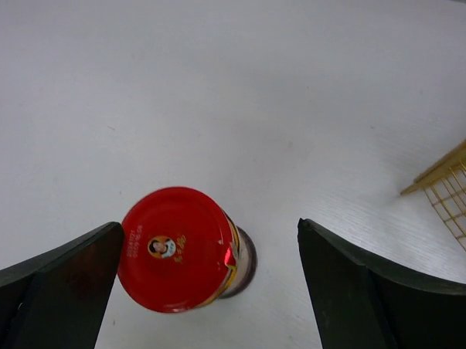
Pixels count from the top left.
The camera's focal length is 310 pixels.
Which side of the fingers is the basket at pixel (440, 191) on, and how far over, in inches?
Right by 7.7 in.
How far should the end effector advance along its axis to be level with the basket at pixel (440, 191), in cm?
~8.2 cm.
